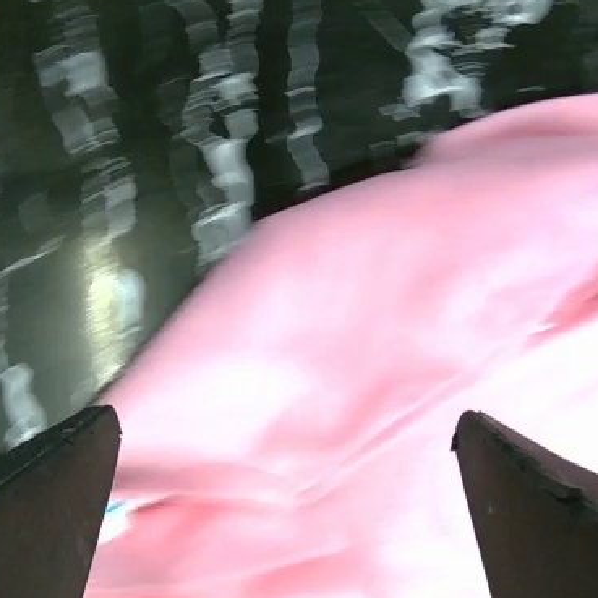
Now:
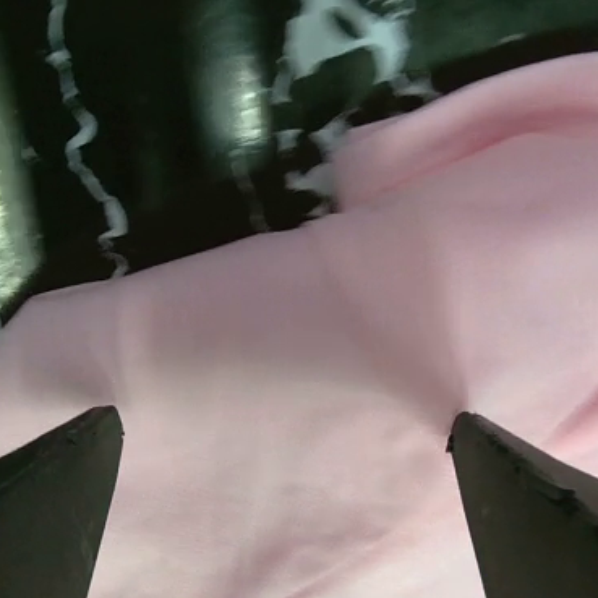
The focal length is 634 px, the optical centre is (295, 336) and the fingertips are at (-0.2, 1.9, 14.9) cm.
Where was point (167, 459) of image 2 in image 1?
[329, 313]
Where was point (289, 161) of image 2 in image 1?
[402, 152]
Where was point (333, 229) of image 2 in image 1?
[426, 173]
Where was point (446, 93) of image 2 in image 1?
[490, 114]
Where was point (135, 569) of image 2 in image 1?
[299, 394]
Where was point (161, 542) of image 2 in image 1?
[316, 375]
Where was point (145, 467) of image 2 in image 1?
[314, 320]
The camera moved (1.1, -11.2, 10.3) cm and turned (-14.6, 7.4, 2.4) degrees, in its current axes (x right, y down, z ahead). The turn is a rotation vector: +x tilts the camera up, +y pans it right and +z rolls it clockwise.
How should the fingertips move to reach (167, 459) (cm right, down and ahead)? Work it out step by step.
Same point in image 1: (329, 313)
Lens distortion: small
With the camera's turn undone = (329, 313) rotated by (14.6, -7.4, -2.4) degrees = (242, 146)
Parallax in y = 146 - 459 = -313 px
Pixels from centre = 146 - 336 = -190 px
Depth = (focal length · move down - pixels from centre · move ahead) / parallax = (634 · (-11.2) - (-190) · 10.3) / (-313) = (-7100.8 - (-1957)) / (-313) = -5143.8 / (-313) = 16.4 cm
Right of the camera = (x - centre x) · depth / focal length = (167 - 295) · 16.4 / 634 = -3.3 cm
Down from the camera = (y - centre y) · depth / focal length = (459 - 336) · 16.4 / 634 = 3.2 cm
From the fingertips = (right, down, depth) - fingertips = (-3.3, 3.2, 16.4) - (-0.2, 1.9, 14.9) = (-3.1, 1.3, 1.5) cm
Between the fingers? no
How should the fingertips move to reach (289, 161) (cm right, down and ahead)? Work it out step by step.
Same point in image 1: (402, 152)
Lens distortion: small
With the camera's turn undone = (402, 152) rotated by (14.6, -7.4, -2.4) degrees = (314, -41)
Parallax in y = -41 - 161 = -202 px
Pixels from centre = -41 - 336 = -377 px
Depth = (focal length · move down - pixels from centre · move ahead) / parallax = (634 · (-11.2) - (-377) · 10.3) / (-202) = (-7100.8 - (-3883.1)) / (-202) = -3217.7 / (-202) = 15.9 cm
Right of the camera = (x - centre x) · depth / focal length = (289 - 295) · 15.9 / 634 = -0.2 cm
Down from the camera = (y - centre y) · depth / focal length = (161 - 336) · 15.9 / 634 = -4.4 cm
From the fingertips = (right, down, depth) - fingertips = (-0.2, -4.4, 15.9) - (-0.2, 1.9, 14.9) = (0.0, -6.3, 1.0) cm
Between the fingers? no
